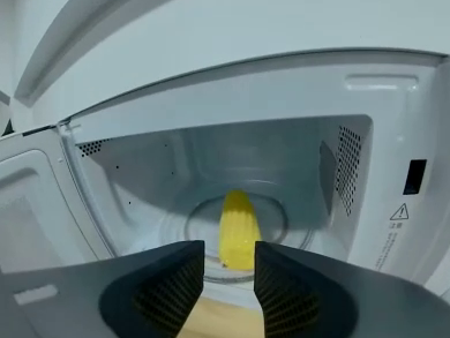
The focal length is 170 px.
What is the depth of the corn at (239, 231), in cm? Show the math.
Real size ~ 4.8 cm
Endpoints: (219, 231), (259, 231)
Size in the image = 259 - 219 = 40 px
Distance from the camera = focal length * real size / size in the image = 170 * 4.8 / 40 = 20.4 cm
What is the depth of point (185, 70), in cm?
9.6
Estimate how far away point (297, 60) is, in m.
0.077
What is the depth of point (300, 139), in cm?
33.3
